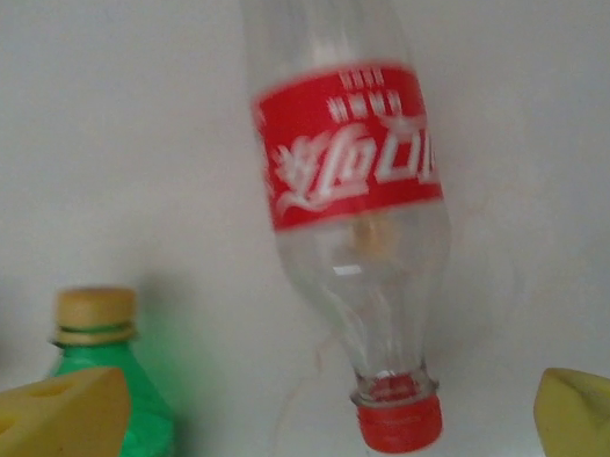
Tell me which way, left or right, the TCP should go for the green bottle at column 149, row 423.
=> left
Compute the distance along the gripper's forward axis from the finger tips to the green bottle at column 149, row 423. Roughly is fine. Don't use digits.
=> six centimetres
